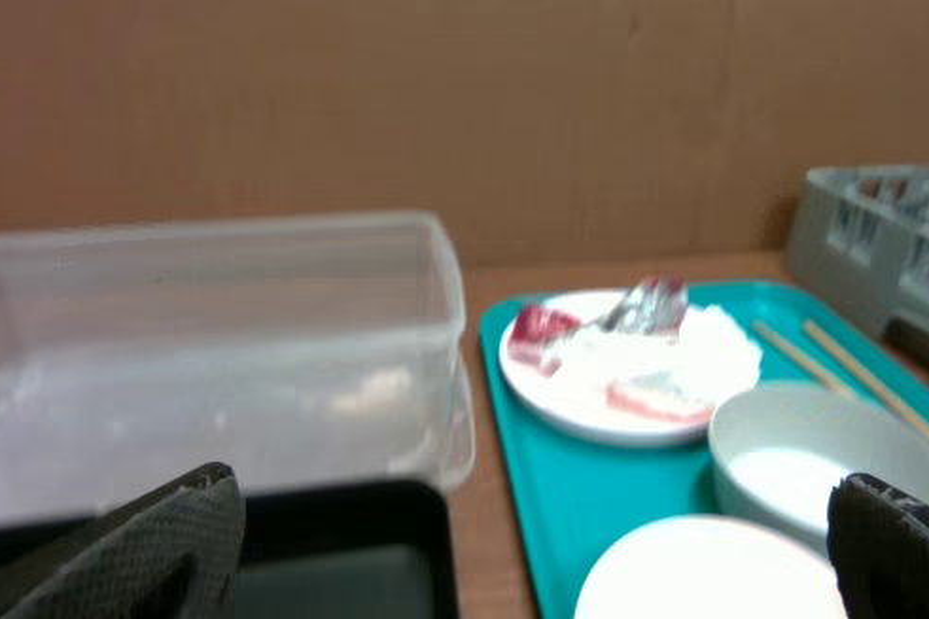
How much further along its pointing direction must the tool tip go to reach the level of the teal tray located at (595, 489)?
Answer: Roughly 7.7 inches.
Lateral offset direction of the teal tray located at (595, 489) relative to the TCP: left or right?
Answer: Right.
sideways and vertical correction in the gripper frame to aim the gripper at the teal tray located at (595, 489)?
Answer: Right: 1.3 inches, down: 7.6 inches.
